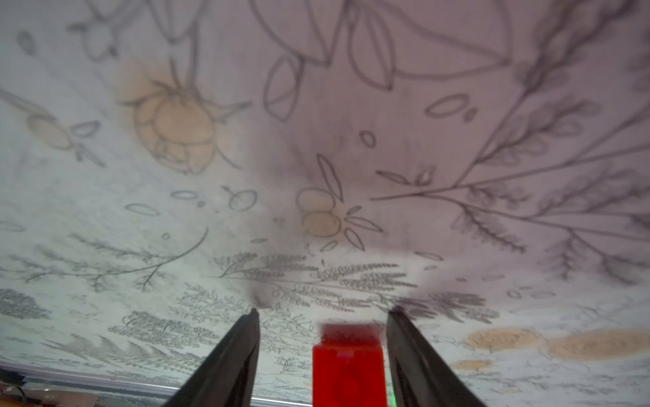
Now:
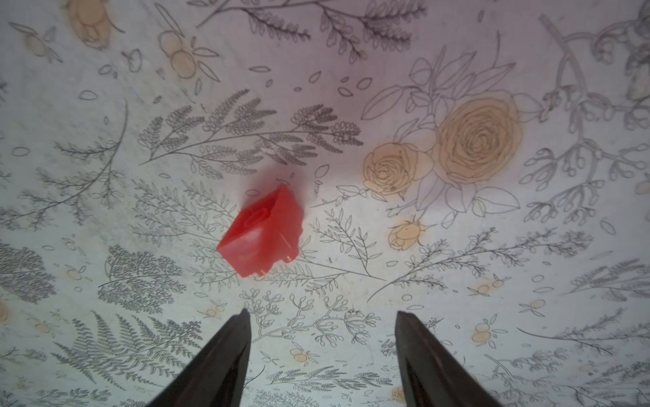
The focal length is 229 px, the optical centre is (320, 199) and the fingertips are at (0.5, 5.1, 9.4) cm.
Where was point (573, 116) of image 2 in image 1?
out of view
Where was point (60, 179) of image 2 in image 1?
[73, 260]
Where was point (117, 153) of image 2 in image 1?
[172, 262]
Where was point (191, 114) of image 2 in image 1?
[302, 262]
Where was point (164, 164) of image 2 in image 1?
[238, 283]
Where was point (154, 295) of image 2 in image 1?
[178, 341]
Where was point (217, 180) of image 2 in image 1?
[301, 306]
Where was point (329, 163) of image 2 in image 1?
[441, 324]
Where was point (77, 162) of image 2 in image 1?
[104, 254]
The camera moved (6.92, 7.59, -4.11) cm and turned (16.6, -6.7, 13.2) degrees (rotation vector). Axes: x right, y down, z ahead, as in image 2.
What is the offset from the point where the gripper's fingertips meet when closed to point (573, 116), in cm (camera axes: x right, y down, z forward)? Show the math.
Match in image 1: out of view, so can't triangulate
Depth by eye ≈ 10.0 cm
Right of the camera ≈ 11.1 cm
Down from the camera ≈ -3.4 cm
From the fingertips = (right, down, depth) − fingertips = (11.1, -3.4, 10.0) − (0.5, 5.1, 9.4) = (10.6, -8.5, 0.6) cm
Between the fingers? no
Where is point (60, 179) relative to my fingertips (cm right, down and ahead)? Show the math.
Match in image 1: (73, 260)
Lens distortion: small
Without the rotation = (73, 260) rotated by (-16.6, 6.7, -13.2) degrees = (120, 384)
Disparity in y = 384 − 179 = 205 px
Pixels from centre = 384 − 199 = 185 px
Depth = (focal length × move down − pixels from centre × move ahead) / disparity = (229 × 7.59 − 185 × (-4.11)) / 205 = (1738.11 − (-760.35)) / 205 = 2498.46 / 205 = 12.2 cm
Right of the camera ≈ -14.0 cm
Down from the camera ≈ -1.0 cm
From the fingertips = (right, down, depth) − fingertips = (-14.0, -1.0, 12.2) − (0.5, 5.1, 9.4) = (-14.5, -6.1, 2.8) cm
Between the fingers? no
